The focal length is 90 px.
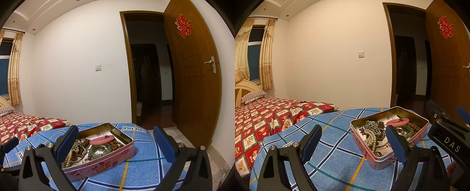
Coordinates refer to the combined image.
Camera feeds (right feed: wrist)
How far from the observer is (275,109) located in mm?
441

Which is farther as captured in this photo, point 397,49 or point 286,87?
point 397,49

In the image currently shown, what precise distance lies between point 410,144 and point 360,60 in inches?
51.02

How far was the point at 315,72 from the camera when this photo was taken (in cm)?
145.8

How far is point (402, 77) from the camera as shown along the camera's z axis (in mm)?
2430

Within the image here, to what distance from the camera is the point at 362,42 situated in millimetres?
1099

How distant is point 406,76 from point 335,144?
2.888 metres

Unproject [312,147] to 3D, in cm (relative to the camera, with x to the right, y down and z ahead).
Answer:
(-4.3, 4.7, 7.7)

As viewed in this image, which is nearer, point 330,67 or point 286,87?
point 330,67

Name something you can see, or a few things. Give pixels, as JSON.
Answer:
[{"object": "red patterned bedspread", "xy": [257, 120]}]

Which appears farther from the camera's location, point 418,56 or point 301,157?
point 418,56

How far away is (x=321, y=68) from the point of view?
1401 millimetres

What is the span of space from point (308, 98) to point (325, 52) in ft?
3.200

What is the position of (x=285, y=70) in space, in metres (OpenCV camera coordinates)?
(-1.678, -0.763, 1.673)

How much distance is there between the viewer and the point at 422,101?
2265 mm

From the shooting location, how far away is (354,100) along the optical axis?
1423 millimetres

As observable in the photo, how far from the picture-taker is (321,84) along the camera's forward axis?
149.9cm

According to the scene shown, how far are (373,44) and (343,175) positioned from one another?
1362 mm
